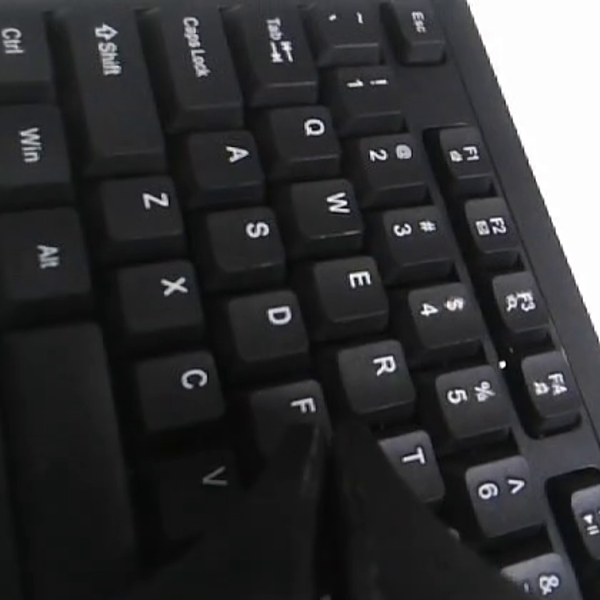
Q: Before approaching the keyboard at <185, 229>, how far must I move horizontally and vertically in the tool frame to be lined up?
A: left by 2.9 cm, then up by 3.9 cm
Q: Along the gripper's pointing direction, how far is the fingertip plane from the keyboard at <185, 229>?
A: around 4.2 cm
